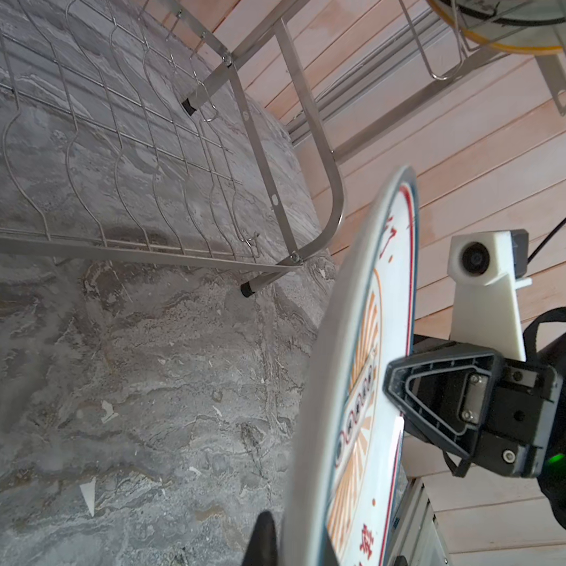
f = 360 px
What is the vertical displacement of the dish rack at (57, 159) from the gripper axis in the gripper's own frame?

up 6.8 centimetres

How far forward must the end effector still travel before its fingertips draw even with the dish rack at (57, 159)?

23.1 centimetres

right of the claw: the dish rack at (57, 159)? Answer yes or no.

no

